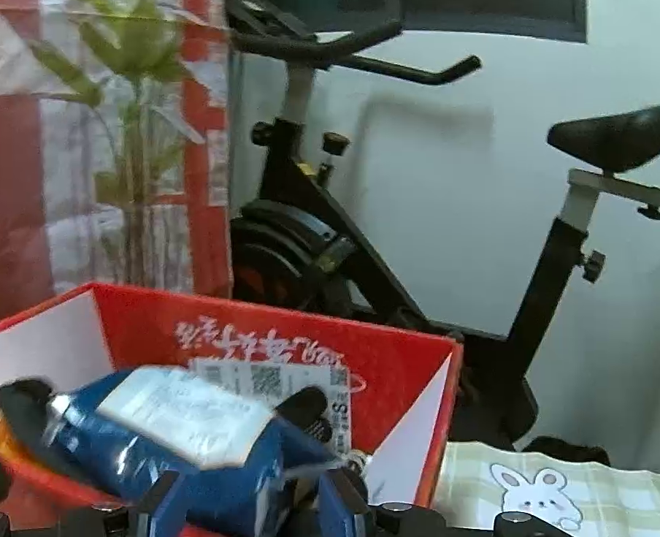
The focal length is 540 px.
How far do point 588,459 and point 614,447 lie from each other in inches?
3.22

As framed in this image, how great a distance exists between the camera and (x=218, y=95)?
0.994 metres

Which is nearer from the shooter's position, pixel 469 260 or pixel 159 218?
pixel 159 218

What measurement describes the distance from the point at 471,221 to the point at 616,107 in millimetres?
430

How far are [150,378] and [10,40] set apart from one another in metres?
0.617

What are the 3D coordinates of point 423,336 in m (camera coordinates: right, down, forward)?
(0.063, 0.044, 0.362)

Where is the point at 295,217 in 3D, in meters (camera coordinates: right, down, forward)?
(-0.069, -0.104, 1.107)

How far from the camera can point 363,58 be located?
46.71 inches

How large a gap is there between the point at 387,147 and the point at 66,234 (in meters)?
0.778

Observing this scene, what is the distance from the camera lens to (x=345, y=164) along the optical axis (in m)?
1.354

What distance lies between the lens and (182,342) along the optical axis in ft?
1.363

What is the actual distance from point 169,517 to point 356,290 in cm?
104.0

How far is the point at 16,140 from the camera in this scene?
2.218 ft

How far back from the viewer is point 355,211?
53.55 inches

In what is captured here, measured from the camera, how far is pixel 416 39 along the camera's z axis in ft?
3.938

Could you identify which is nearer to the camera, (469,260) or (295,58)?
(295,58)

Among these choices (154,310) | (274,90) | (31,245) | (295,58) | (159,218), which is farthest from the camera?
(274,90)

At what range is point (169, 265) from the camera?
0.967m

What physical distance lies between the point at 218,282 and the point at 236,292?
0.452 ft

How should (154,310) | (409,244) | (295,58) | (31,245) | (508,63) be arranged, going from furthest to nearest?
(409,244), (508,63), (295,58), (31,245), (154,310)

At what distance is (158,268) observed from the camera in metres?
0.946

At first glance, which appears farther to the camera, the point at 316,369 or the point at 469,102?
the point at 469,102

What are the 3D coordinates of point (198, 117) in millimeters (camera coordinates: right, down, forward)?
(-234, -283, 966)
